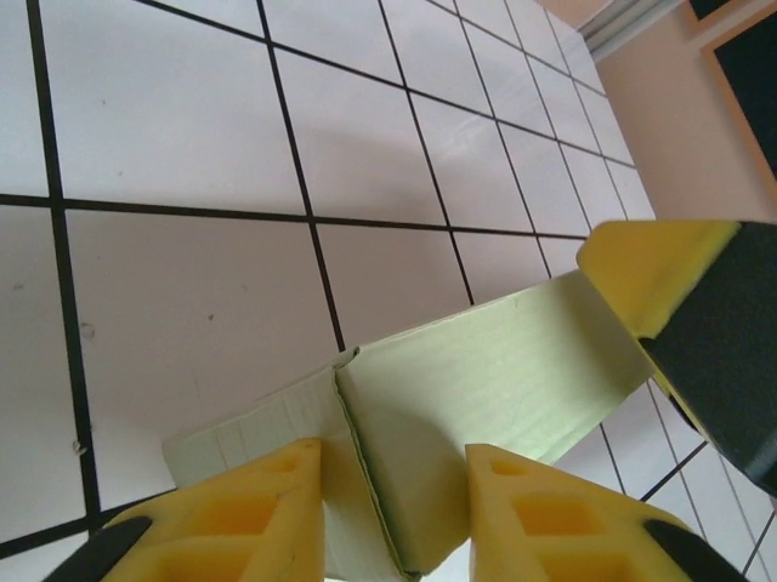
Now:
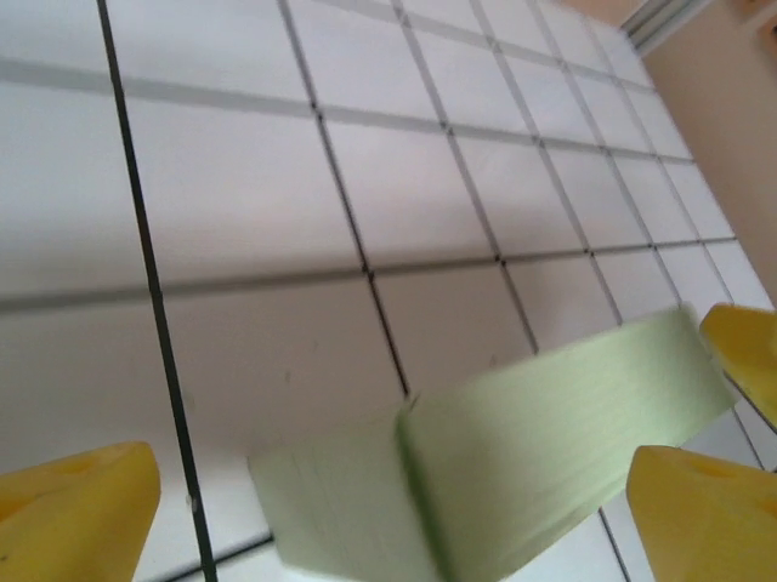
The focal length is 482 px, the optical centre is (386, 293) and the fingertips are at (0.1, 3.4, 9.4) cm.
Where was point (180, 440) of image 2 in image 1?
[72, 375]
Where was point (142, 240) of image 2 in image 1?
[45, 146]
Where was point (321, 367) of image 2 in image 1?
[249, 312]
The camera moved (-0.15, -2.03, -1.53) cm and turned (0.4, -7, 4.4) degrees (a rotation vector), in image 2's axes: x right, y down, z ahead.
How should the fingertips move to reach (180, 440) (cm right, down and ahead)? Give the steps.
Match in image 1: (72, 375)
Lens distortion: small
With the camera's turn undone = (72, 375) rotated by (-0.4, 7, -4.4) degrees = (156, 393)
Shift in y = 393 − 440 = -47 px
Pixels from centre = 393 − 293 = 100 px
Depth = (focal length × move down − pixels from centre × move ahead) ÷ shift = (482 × (-2.03) − 100 × (-1.53)) ÷ (-47) = (-978.46 − (-153)) ÷ (-47) = -825.46 ÷ (-47) = 17.6 cm
Right of the camera = (x − centre x) × depth ÷ focal length = (180 − 386) × 17.6 ÷ 482 = -7.5 cm
Down from the camera = (y − centre y) × depth ÷ focal length = (440 − 293) × 17.6 ÷ 482 = 5.4 cm
From the fingertips = (right, down, depth) − fingertips = (-7.5, 5.4, 17.6) − (0.1, 3.4, 9.4) = (-7.6, 2.0, 8.2) cm
If I closed now, would that point be between the fingertips? no
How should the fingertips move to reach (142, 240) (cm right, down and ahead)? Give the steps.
Match in image 1: (45, 146)
Lens distortion: small
With the camera's turn undone = (45, 146) rotated by (-0.4, 7, -4.4) degrees = (118, 183)
Shift in y = 183 − 240 = -57 px
Pixels from centre = 183 − 293 = -110 px
Depth = (focal length × move down − pixels from centre × move ahead) ÷ shift = (482 × (-2.03) − (-110) × (-1.53)) ÷ (-57) = (-978.46 − 168.3) ÷ (-57) = -1146.76 ÷ (-57) = 20.1 cm
Right of the camera = (x − centre x) × depth ÷ focal length = (142 − 386) × 20.1 ÷ 482 = -10.2 cm
Down from the camera = (y − centre y) × depth ÷ focal length = (240 − 293) × 20.1 ÷ 482 = -2.2 cm
From the fingertips = (right, down, depth) − fingertips = (-10.2, -2.2, 20.1) − (0.1, 3.4, 9.4) = (-10.3, -5.6, 10.7) cm
If I closed now, would that point be between the fingertips? no
